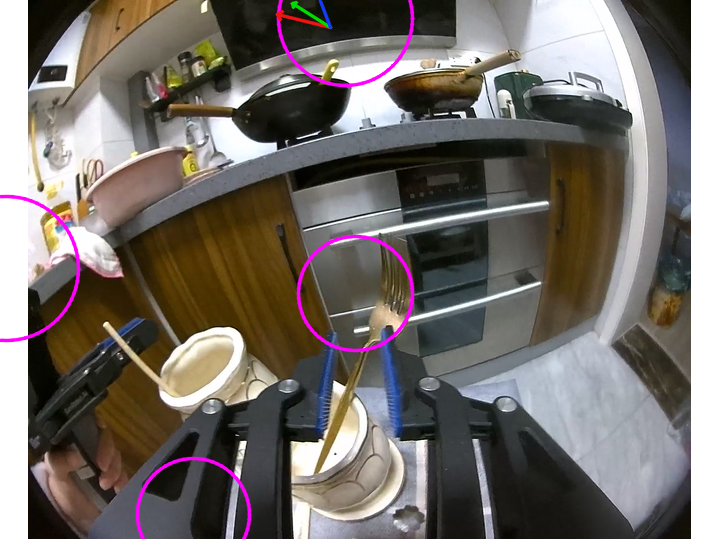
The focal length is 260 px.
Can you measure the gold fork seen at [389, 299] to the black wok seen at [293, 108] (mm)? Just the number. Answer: 592
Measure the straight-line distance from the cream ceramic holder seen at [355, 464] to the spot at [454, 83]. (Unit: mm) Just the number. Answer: 779
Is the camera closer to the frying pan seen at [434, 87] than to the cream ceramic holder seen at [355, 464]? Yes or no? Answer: No
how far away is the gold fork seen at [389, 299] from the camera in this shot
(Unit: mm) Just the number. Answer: 144
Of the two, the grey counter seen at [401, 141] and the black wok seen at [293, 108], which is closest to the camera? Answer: grey counter
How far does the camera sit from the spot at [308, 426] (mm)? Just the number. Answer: 66
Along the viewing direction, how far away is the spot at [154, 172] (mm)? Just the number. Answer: 391
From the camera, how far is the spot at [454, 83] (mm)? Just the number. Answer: 510
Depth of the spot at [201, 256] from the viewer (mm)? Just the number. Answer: 490
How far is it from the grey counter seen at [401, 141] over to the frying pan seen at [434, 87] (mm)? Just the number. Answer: 330
